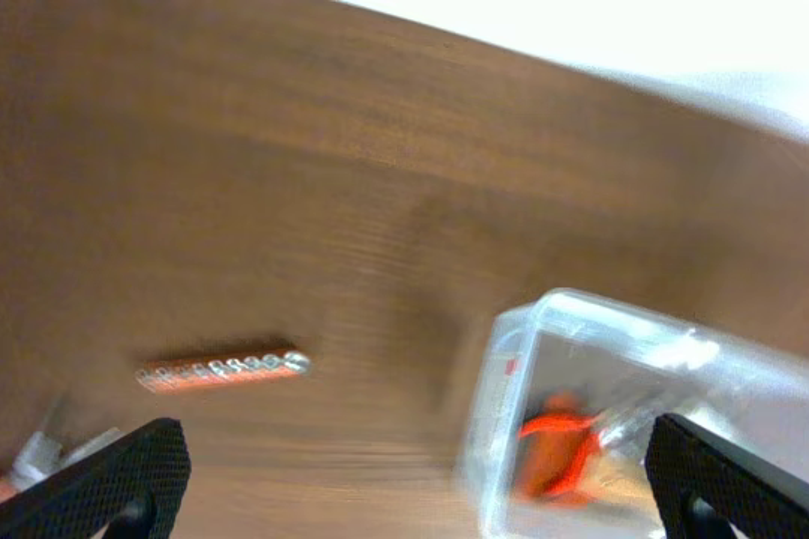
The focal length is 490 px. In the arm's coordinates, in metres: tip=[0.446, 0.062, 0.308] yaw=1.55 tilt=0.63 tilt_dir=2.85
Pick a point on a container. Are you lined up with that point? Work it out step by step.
Container: pixel (580, 343)
Where the gripper would land, going straight down: (344, 366)
Gap right in the image ≈ 0.222 m
Gap up in the image ≈ 0.021 m
Image right, in the arm's axes = (cos(yaw), sin(yaw)) = (cos(1.55), sin(1.55)) = (0.021, 1.000)
Image up, in the arm's axes = (-sin(yaw), cos(yaw)) = (-1.000, 0.021)
Move = gap right × image right + gap up × image up = 0.222 × (0.021, 1.000) + 0.021 × (-1.000, 0.021) = (-0.016, 0.222) m
New position = tip + move = (0.446, 0.062) + (-0.016, 0.222) = (0.430, 0.284) m
Distance to move = √((-0.016)² + 0.222²) = 0.223 m
Lined up (within 0.02 m)? 0.223 ≥ 0.02, so no
